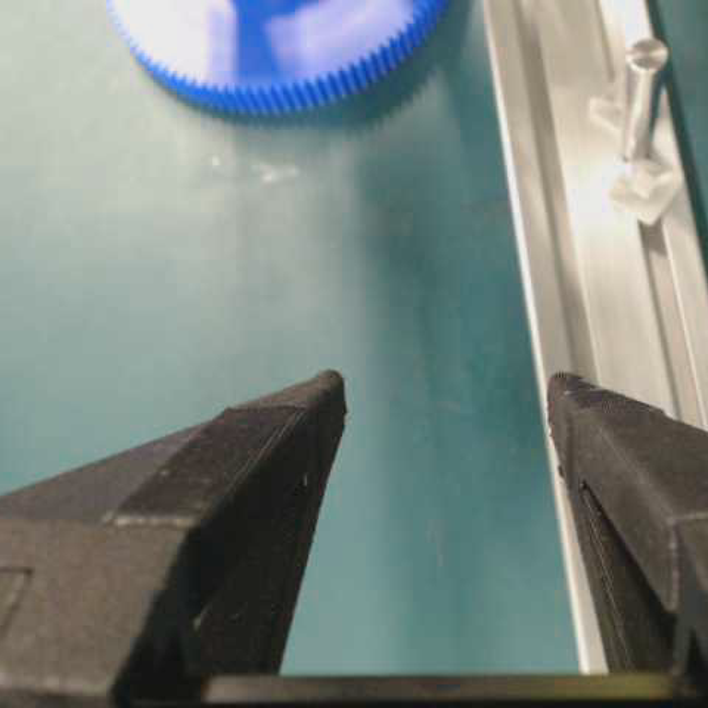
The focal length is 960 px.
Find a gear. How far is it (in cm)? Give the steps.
Location: (258, 58)
Opposite edges: (136, 57), (407, 57)
Span in the image = 407 - 136 = 271 px
Physical span ≈ 11.2 cm
Depth = focal length · physical span / span in the image = 960 · 11.2 / 271 = 39.7 cm
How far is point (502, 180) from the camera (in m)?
0.36
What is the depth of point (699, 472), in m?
0.10
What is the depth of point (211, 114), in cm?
38.4
